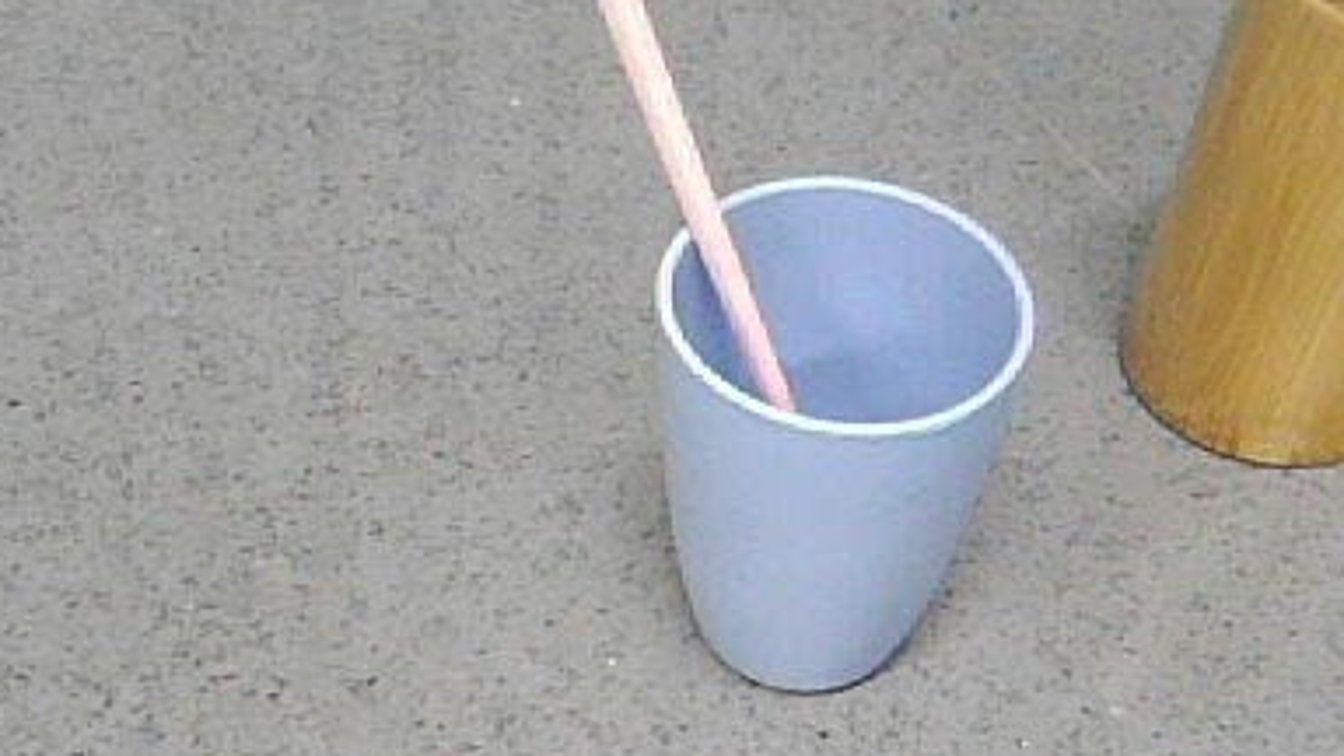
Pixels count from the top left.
Prompt: Wider than 0.03 m? I mean the cup at (x=817, y=516). Answer in JSON.
Response: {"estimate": true}

Prompt: How long do you think the cup at (x=817, y=516) is (m)? Answer in JSON.
Response: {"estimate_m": 0.116}

Prompt: Depth estimate for the cup at (x=817, y=516), please. (in m) Answer in JSON.
Response: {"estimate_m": 0.353}

